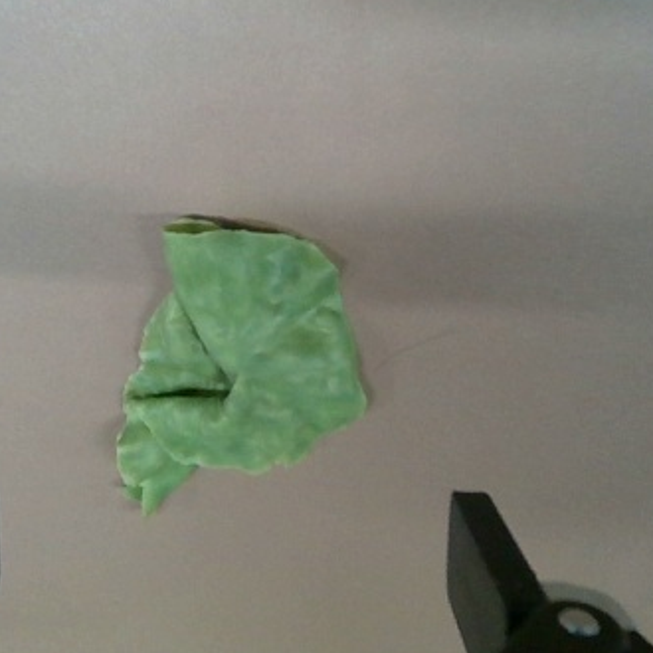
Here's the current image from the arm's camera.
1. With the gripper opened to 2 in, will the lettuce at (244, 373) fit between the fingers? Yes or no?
No
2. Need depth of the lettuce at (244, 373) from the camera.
~28.4 cm
